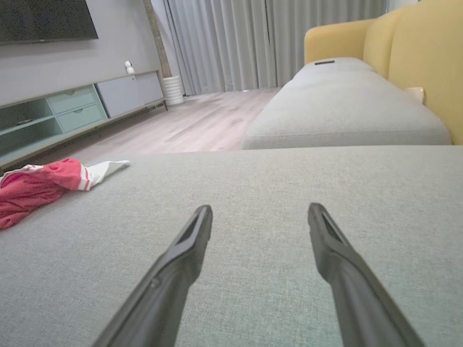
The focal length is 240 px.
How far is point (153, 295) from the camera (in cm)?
6.3
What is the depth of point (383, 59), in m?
1.443
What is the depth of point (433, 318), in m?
0.156
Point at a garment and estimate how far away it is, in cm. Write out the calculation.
Position in the image: (11, 195)
Endpoints: (22, 168), (39, 206)
Span in pixels = sqrt((39 - 22)^2 + (206 - 168)^2) = 42 px
Actual span ≈ 6.4 cm
Distance = focal length * actual span / span in pixels = 240 * 6.4 / 42 = 36.6 cm
